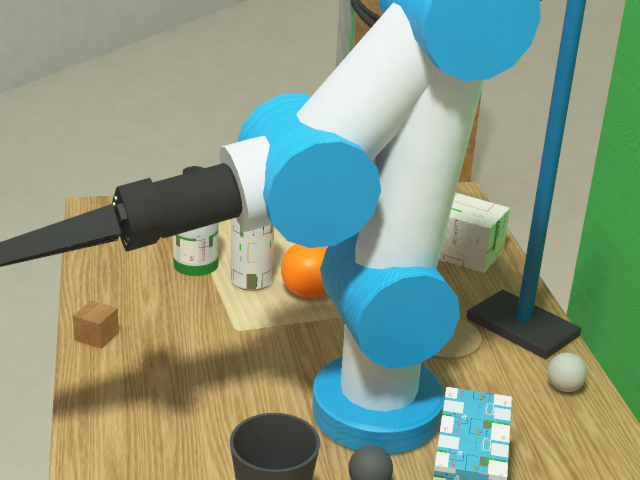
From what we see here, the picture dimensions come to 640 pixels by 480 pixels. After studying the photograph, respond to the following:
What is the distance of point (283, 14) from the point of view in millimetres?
5017

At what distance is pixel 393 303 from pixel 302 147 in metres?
0.18

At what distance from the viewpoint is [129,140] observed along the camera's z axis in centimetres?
371.0

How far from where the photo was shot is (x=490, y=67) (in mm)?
908

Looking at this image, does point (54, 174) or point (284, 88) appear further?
point (284, 88)

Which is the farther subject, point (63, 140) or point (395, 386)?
point (63, 140)

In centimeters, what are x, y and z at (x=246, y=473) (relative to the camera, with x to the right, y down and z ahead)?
(-6.3, 20.1, 92.7)

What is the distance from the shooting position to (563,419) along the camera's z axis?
114.3 centimetres

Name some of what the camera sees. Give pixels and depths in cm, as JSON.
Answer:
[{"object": "ball", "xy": [567, 372], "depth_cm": 116.0}]

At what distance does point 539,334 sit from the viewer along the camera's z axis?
125.4 cm

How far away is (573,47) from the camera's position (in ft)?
3.64

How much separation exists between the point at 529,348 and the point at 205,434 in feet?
1.30

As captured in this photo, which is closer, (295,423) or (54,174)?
(295,423)

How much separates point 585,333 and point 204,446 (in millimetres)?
857

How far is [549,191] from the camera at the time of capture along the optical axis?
3.909ft

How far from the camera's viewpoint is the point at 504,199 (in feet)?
11.31

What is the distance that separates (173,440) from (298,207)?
0.30 metres

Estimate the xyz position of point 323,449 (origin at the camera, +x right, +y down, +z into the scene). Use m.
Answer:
(0.004, 0.211, 1.083)
